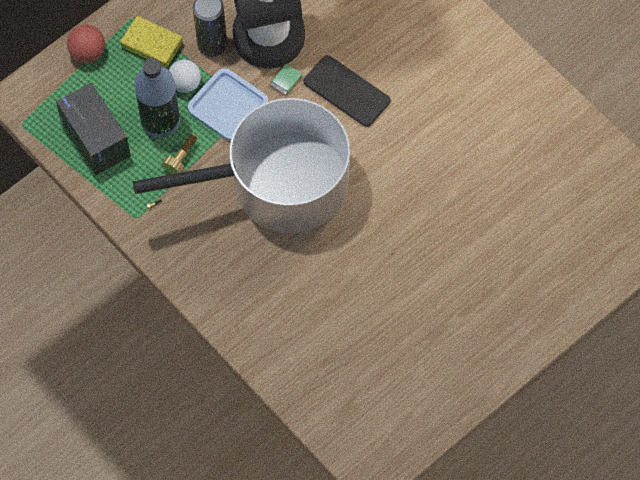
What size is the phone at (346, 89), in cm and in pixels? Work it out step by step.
Real size ≈ 14.4 cm
Edge pixels: (314, 68), (380, 113)
Size in pixels = √((380 - 314)² + (113 - 68)²) = 80 px
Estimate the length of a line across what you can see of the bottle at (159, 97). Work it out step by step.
Real size ≈ 6.5 cm
Edge pixels: (137, 101), (176, 94)
Size in pixels = √((176 - 137)² + (101 - 94)²) = 40 px
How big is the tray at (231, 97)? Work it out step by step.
Real size ≈ 10.9 cm
Edge pixels: (206, 126), (246, 81)
Size in pixels = √((246 - 206)² + (126 - 81)²) = 60 px
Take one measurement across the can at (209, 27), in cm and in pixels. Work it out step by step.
Real size ≈ 5.3 cm
Edge pixels: (195, 29), (225, 26)
Size in pixels = √((225 - 195)² + (29 - 26)²) = 30 px
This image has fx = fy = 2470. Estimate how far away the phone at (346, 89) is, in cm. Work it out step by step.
Distance from the camera = focal length · real size / size in pixels = 2470 · 14.4 / 80 = 444.6 cm
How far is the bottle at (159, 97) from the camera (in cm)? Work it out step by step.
Distance from the camera = focal length · real size / size in pixels = 2470 · 6.5 / 40 = 401.4 cm
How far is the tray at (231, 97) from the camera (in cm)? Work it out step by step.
Distance from the camera = focal length · real size / size in pixels = 2470 · 10.9 / 60 = 448.7 cm
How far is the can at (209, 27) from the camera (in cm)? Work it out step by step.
Distance from the camera = focal length · real size / size in pixels = 2470 · 5.3 / 30 = 436.4 cm
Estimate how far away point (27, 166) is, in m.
5.19
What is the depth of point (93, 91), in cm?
421.4
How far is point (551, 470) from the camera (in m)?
4.92
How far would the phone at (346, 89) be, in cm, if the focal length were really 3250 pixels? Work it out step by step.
Distance from the camera = focal length · real size / size in pixels = 3250 · 14.4 / 80 = 585.0 cm
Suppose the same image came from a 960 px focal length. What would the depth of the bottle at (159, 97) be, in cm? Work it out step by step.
Distance from the camera = focal length · real size / size in pixels = 960 · 6.5 / 40 = 156.0 cm
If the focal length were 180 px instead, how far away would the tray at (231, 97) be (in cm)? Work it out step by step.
Distance from the camera = focal length · real size / size in pixels = 180 · 10.9 / 60 = 32.7 cm
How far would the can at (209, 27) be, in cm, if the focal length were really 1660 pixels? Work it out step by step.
Distance from the camera = focal length · real size / size in pixels = 1660 · 5.3 / 30 = 293.3 cm
